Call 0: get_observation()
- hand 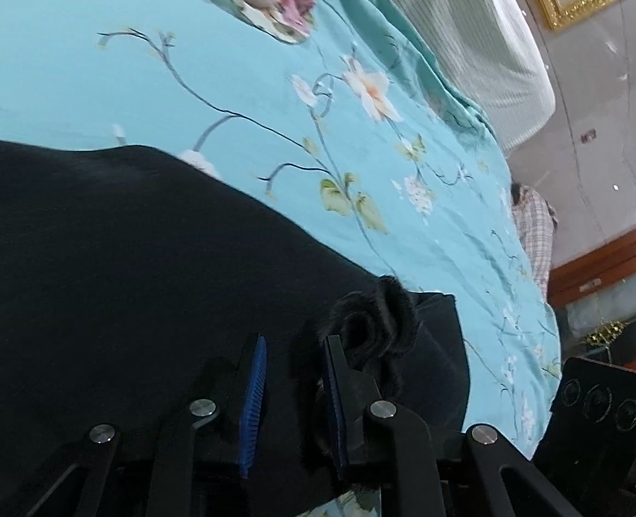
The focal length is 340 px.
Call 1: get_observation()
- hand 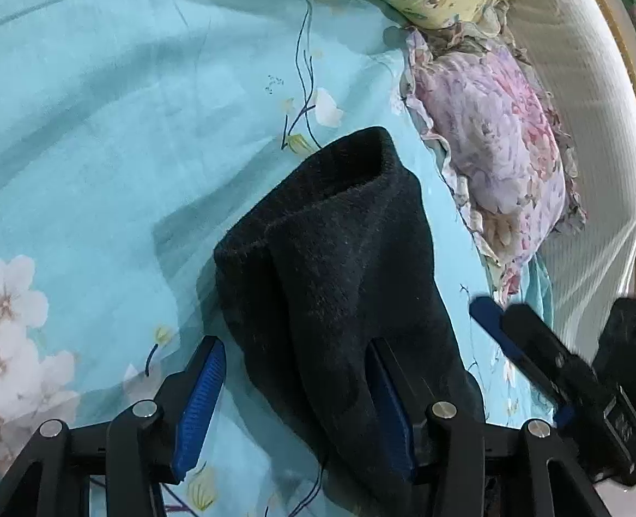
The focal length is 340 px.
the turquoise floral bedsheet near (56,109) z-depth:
0.07 meters
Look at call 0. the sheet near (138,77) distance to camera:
0.16 meters
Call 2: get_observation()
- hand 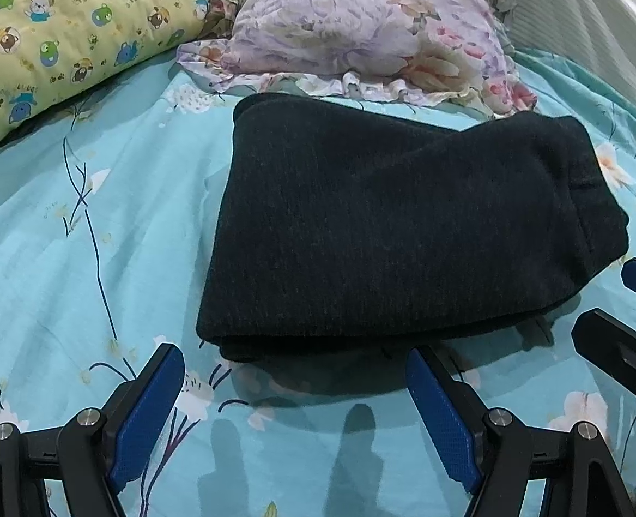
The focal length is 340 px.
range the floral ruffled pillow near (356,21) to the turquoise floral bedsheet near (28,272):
0.40 meters
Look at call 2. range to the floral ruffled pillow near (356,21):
0.32 meters
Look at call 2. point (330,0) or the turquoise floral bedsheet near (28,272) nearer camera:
the turquoise floral bedsheet near (28,272)
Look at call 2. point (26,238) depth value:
0.17 meters
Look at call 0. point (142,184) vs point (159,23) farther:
point (159,23)
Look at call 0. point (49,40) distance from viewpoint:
0.11 meters
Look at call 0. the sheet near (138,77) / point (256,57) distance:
0.12 meters
